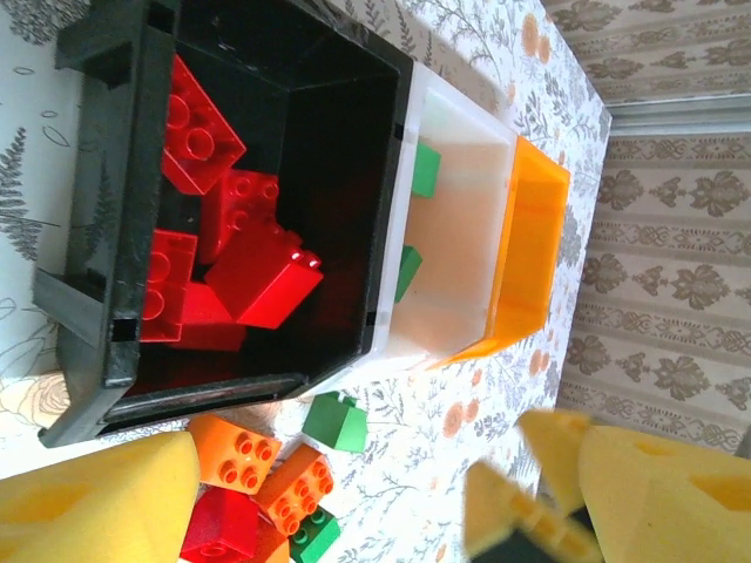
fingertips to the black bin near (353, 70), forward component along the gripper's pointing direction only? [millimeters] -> 157
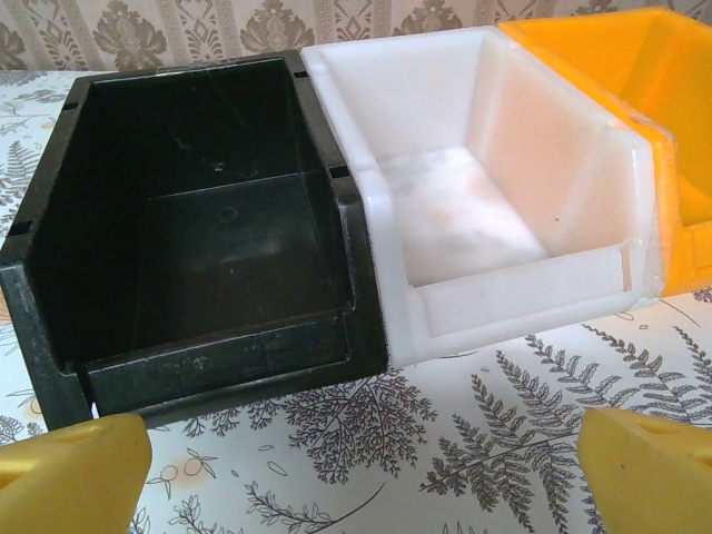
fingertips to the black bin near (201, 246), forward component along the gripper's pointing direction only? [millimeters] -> 163
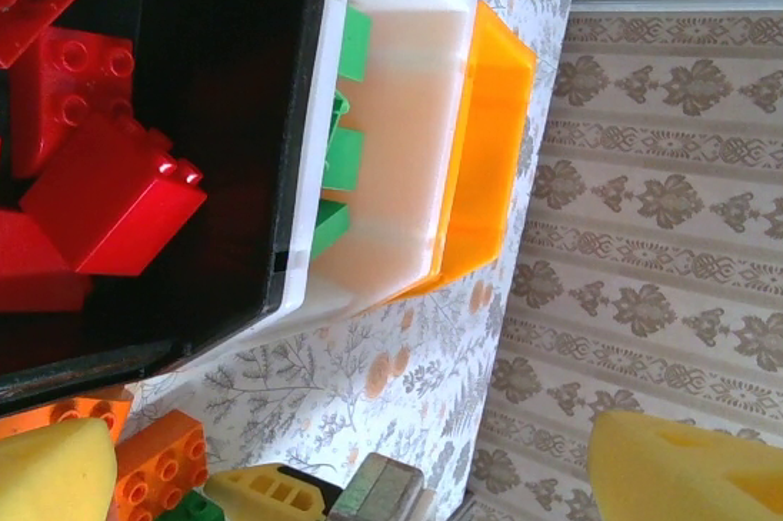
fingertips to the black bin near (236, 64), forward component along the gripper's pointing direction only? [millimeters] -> 118
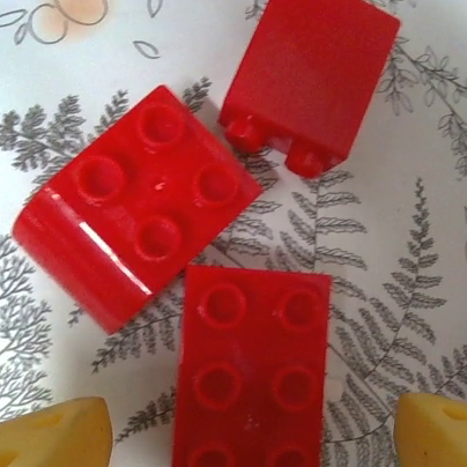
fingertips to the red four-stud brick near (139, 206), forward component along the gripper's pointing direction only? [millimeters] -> 18
